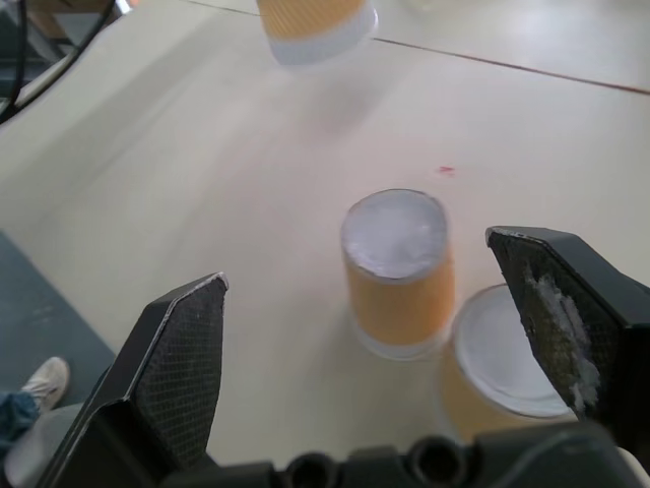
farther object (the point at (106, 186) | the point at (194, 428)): The point at (106, 186).
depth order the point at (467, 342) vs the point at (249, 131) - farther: The point at (249, 131).
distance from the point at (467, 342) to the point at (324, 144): 25.0 cm.
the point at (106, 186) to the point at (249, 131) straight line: 14.8 cm.
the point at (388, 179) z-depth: 32.5 cm.
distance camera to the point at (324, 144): 36.4 cm.
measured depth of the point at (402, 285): 18.2 cm.
